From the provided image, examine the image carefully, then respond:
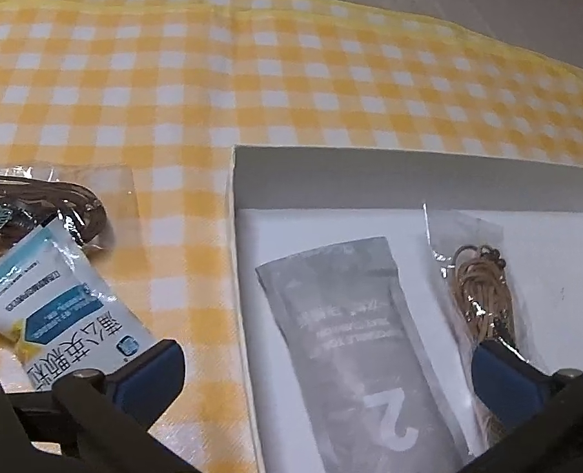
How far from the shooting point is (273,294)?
242 mm

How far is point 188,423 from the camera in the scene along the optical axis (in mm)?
207

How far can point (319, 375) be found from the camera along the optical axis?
8.46 inches

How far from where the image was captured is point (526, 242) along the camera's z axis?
1.029 ft

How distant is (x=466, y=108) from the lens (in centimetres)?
39.5

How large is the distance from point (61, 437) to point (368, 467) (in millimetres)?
141

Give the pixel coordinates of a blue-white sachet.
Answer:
[52, 306]

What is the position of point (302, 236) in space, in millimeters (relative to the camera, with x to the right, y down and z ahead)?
(6, 0, 277)

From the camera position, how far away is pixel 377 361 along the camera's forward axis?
0.217m

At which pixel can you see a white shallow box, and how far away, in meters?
[265, 177], 0.264 meters

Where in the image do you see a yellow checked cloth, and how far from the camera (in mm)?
(136,86), 328 mm

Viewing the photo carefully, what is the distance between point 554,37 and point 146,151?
0.578 meters

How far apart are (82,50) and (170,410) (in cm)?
28.3

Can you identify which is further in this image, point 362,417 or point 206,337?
point 206,337

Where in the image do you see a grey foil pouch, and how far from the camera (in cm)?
(362,344), 22.2 cm

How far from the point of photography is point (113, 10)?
374mm

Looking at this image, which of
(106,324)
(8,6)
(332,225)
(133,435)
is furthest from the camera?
(8,6)

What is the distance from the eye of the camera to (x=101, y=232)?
9.67 inches

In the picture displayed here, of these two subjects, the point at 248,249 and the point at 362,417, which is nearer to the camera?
the point at 362,417

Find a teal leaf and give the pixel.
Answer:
(0, 215)

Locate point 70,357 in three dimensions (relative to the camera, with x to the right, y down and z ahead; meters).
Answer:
(-0.101, 0.054, 0.198)

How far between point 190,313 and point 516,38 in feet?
1.713
